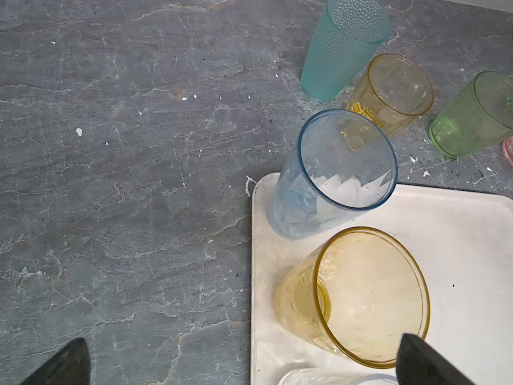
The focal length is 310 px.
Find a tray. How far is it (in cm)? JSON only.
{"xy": [496, 330], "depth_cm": 36.2}
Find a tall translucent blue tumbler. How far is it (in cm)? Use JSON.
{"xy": [348, 16], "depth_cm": 37.1}
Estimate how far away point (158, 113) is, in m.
0.387
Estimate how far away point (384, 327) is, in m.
0.241
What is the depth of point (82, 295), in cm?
29.8
